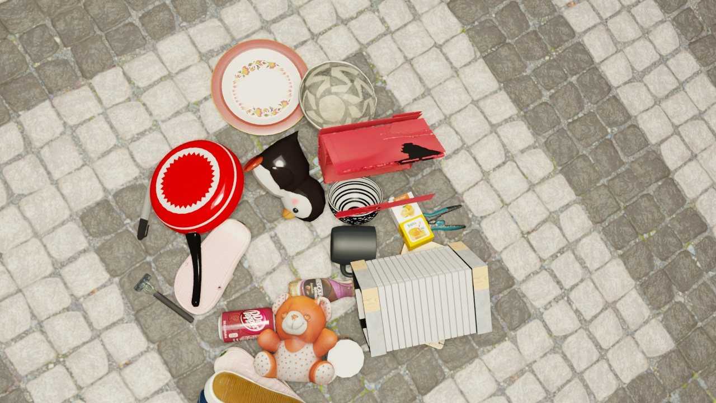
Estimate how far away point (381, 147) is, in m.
0.956
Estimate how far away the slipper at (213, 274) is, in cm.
109.7
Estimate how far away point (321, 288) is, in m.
1.087
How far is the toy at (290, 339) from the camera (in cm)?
103.0
